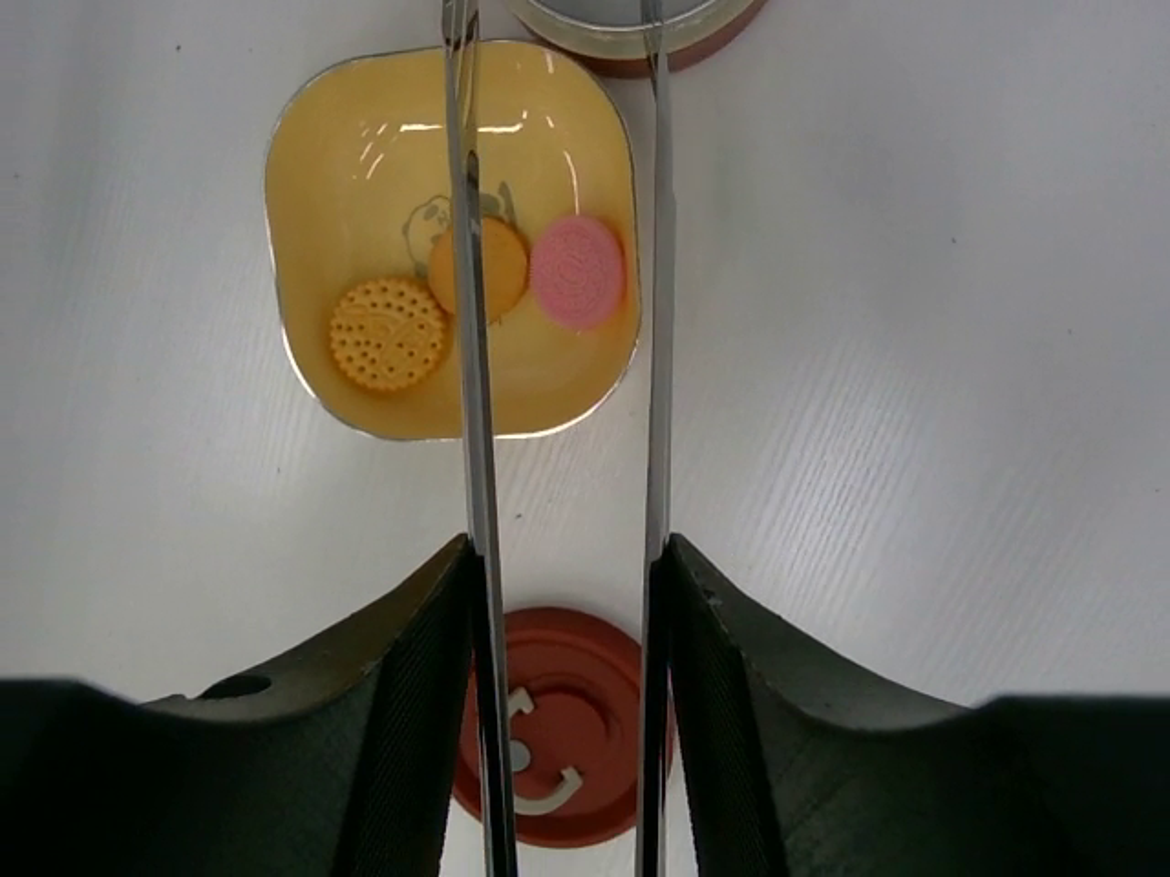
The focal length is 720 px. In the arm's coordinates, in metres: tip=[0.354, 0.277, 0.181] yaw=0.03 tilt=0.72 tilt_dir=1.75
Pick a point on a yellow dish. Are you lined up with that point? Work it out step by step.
Yellow dish: at (355, 174)
Going straight down, the gripper lands at: (622, 428)
Offset right in the picture ≈ -0.109 m
Offset up in the picture ≈ 0.104 m
Picture right, in the arm's axes = (cos(yaw), sin(yaw)) = (cos(0.03), sin(0.03)) = (1.000, 0.030)
Picture up, in the arm's axes = (-sin(yaw), cos(yaw)) = (-0.030, 1.000)
Move = offset right × picture right + offset up × picture up = -0.109 × (1.000, 0.030) + 0.104 × (-0.030, 1.000) = (-0.112, 0.101) m
Target = tip + move = (0.354, 0.277) + (-0.112, 0.101) = (0.242, 0.378) m
Length of the move = √((-0.112)² + 0.101²) = 0.151 m
Lined up (within 0.02 m)? 0.151 ≥ 0.02, so no
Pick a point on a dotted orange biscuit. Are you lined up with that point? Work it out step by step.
Dotted orange biscuit: at (388, 327)
Going straight down, the gripper lands at: (622, 428)
Offset right in the picture ≈ -0.096 m
Offset up in the picture ≈ 0.042 m
Picture right, in the arm's axes = (cos(yaw), sin(yaw)) = (cos(0.03), sin(0.03)) = (1.000, 0.030)
Picture up, in the arm's axes = (-sin(yaw), cos(yaw)) = (-0.030, 1.000)
Move = offset right × picture right + offset up × picture up = -0.096 × (1.000, 0.030) + 0.042 × (-0.030, 1.000) = (-0.097, 0.039) m
Target = tip + move = (0.354, 0.277) + (-0.097, 0.039) = (0.257, 0.316) m
Length of the move = √((-0.097)² + 0.039²) = 0.105 m
Lined up (within 0.02 m)? 0.105 ≥ 0.02, so no
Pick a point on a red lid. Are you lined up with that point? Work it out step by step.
Red lid: at (574, 667)
Going straight down, the gripper lands at: (622, 428)
Offset right in the picture ≈ -0.019 m
Offset up in the picture ≈ -0.108 m
Picture right, in the arm's axes = (cos(yaw), sin(yaw)) = (cos(0.03), sin(0.03)) = (1.000, 0.030)
Picture up, in the arm's axes = (-sin(yaw), cos(yaw)) = (-0.030, 1.000)
Move = offset right × picture right + offset up × picture up = -0.019 × (1.000, 0.030) + (-0.108) × (-0.030, 1.000) = (-0.016, -0.109) m
Target = tip + move = (0.354, 0.277) + (-0.016, -0.109) = (0.338, 0.168) m
Length of the move = √((-0.016)² + (-0.109)²) = 0.110 m
Lined up (within 0.02 m)? 0.110 ≥ 0.02, so no
